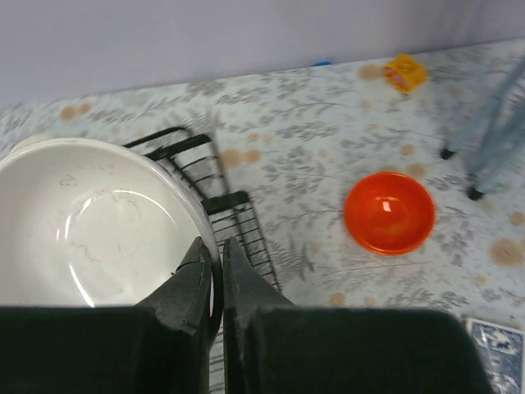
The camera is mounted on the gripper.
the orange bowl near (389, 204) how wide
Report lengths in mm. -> 111 mm, roughly.
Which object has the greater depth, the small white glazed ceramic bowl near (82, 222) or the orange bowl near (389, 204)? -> That would be the orange bowl.
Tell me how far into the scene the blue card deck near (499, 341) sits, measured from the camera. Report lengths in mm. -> 430 mm, roughly.
